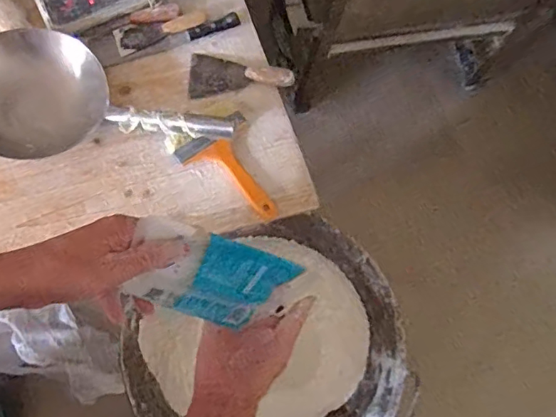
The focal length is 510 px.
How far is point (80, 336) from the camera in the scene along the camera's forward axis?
1.055 m

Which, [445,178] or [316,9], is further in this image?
[445,178]

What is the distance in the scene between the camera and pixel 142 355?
0.956 m

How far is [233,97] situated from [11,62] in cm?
35.7

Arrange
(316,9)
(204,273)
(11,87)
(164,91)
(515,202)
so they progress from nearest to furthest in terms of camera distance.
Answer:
(204,273), (11,87), (164,91), (316,9), (515,202)

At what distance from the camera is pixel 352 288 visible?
1.075 meters

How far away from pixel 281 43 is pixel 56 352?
1104 millimetres

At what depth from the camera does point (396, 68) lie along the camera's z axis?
173.6 centimetres

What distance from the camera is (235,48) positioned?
2.825ft

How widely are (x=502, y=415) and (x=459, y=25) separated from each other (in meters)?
1.197

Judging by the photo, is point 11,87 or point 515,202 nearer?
point 11,87

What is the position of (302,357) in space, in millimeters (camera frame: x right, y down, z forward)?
(43, 282, 1024)

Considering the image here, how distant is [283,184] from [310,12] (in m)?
0.652

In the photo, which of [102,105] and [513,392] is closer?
[102,105]

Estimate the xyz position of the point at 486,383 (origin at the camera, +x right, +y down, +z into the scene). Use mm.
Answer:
(663, 560, 1828)

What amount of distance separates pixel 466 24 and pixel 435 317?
101.4 centimetres

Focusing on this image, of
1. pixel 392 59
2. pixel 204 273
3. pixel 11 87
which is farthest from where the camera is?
pixel 392 59

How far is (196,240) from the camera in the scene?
1.421ft

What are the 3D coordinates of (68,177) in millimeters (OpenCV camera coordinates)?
(-328, -48, 764)

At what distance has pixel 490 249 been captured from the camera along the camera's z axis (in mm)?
1940

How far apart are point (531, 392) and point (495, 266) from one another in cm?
40.3

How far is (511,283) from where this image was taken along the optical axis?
6.299 ft

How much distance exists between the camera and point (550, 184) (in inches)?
78.97
